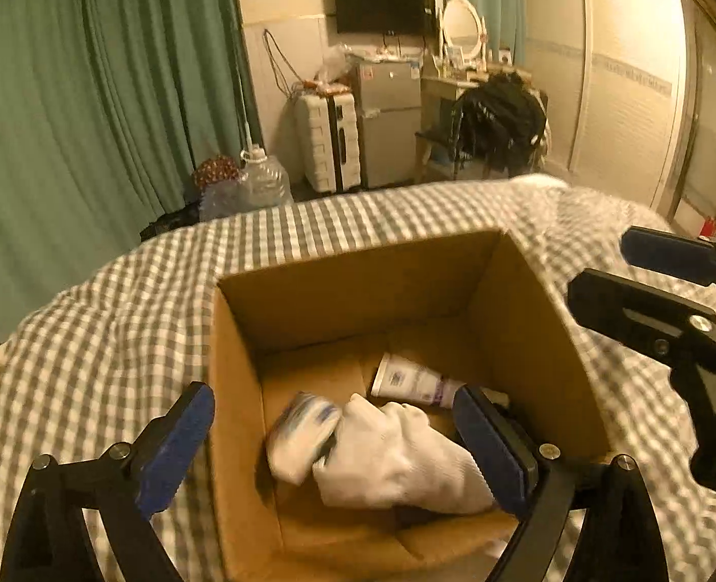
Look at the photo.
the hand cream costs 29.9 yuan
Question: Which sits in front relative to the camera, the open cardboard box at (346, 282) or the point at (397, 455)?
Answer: point at (397, 455)

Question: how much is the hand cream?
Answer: 29.9 yuan

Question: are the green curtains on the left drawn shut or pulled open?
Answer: the green curtains on the left are hanging drawn shut.

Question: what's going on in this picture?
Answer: a gripper is held over a cardboard box with a tube, a white cloth item and a small packet in it, sitting on a checked bedspread in a bedroom.

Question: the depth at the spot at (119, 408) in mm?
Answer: 194

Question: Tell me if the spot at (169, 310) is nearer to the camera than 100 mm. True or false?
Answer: false

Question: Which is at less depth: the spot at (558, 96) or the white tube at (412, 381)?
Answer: white tube at (412, 381)

